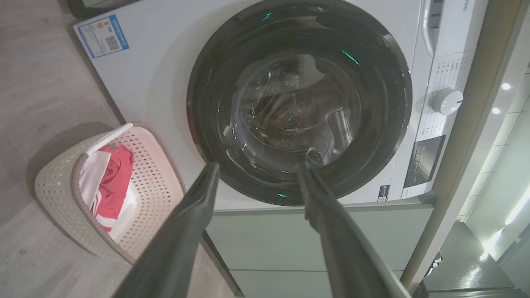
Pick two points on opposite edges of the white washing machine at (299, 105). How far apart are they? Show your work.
Physical span ≈ 81.3 cm
Edges: (116, 105), (459, 105)
Apparent span = 459 - 116 = 343 px
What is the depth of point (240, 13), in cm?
36.7
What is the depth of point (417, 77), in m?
0.406
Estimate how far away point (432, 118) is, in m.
0.448
